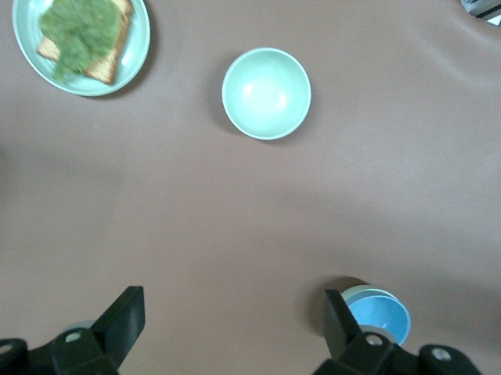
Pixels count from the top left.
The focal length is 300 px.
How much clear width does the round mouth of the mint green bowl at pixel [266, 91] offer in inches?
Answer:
around 5.0 in
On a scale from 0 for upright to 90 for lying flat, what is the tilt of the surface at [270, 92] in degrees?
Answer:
around 86°
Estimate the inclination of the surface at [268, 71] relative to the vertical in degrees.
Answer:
around 50°
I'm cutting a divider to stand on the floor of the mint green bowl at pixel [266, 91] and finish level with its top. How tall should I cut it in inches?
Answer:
around 1.7 in
